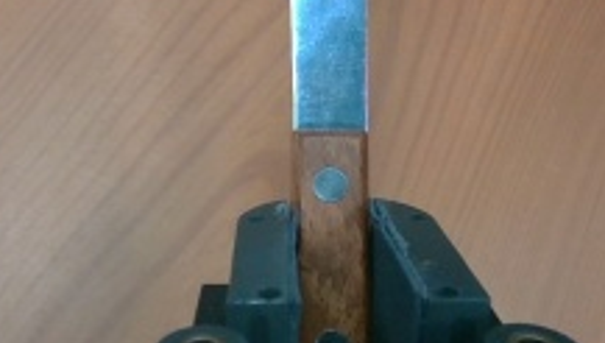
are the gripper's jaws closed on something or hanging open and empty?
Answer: the jaws are closed on something.
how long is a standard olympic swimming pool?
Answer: an olympic swimming pool is 50 metres long.
camera to the knife located at 330,82 distance pls
Give it in millimetres.
Answer: 98
Compared with point 62,12, is point 514,93 closer to the camera? Reply YES or NO.
Answer: NO.
Distance of point 185,291 from the lens (millimetres)?
Answer: 157
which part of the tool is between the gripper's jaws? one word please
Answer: handle
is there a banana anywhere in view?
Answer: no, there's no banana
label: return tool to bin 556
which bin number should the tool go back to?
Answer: bin 556
Is point 333,338 or is point 218,202 the farther one from the camera?
Answer: point 218,202
